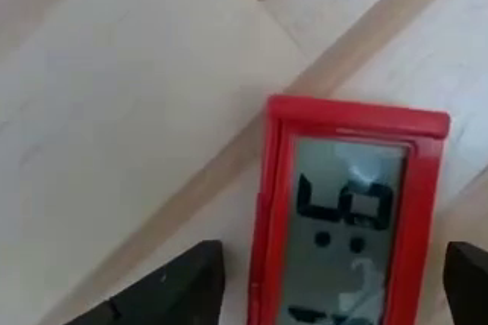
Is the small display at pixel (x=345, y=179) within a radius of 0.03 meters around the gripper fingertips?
yes
